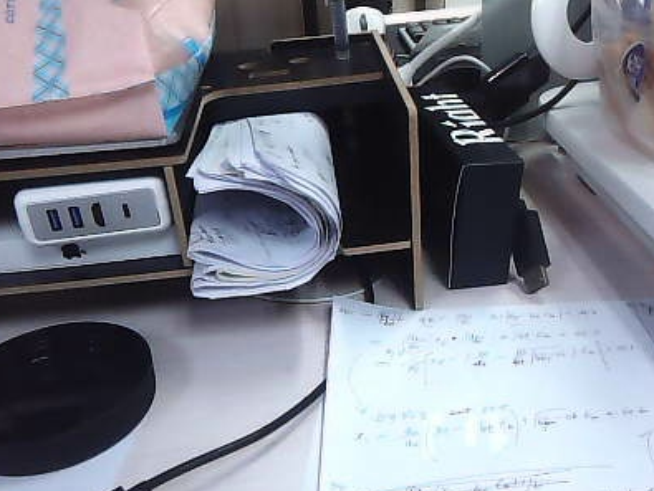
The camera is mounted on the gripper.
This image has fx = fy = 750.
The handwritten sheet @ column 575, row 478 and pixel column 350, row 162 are 11 in apart.
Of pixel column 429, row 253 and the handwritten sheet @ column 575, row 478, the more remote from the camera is pixel column 429, row 253.
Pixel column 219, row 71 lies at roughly 20 in from the camera.
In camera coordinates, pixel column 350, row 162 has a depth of 21 in.
